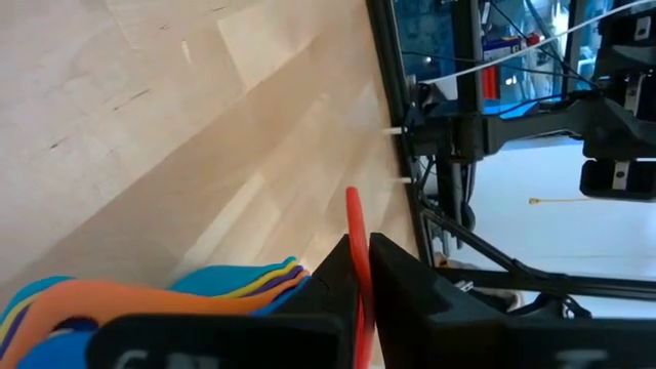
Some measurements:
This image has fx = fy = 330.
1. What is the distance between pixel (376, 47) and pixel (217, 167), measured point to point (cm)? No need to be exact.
approx. 40 cm
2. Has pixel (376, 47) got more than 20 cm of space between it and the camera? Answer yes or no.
yes
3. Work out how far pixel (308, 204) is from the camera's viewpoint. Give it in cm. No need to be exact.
approx. 30 cm
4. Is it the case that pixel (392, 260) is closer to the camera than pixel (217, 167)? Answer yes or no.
yes
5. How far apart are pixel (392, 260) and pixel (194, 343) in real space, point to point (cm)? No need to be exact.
approx. 6 cm
